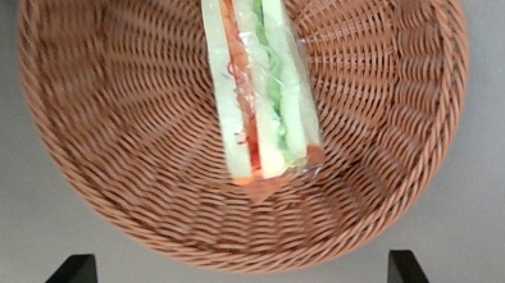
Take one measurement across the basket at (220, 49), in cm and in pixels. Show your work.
Actual span ≈ 28.9 cm
Edge pixels: (19, 49), (467, 49)
Span in the image = 467 − 19 = 448 px
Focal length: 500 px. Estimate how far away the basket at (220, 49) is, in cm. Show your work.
Depth = focal length × actual span ÷ span in the image = 500 × 28.9 ÷ 448 = 32.3 cm
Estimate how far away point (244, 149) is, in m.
0.26
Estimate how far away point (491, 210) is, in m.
0.40
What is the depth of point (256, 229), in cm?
37.4
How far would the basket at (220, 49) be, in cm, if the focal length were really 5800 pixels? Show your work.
Depth = focal length × actual span ÷ span in the image = 5800 × 28.9 ÷ 448 = 374.2 cm
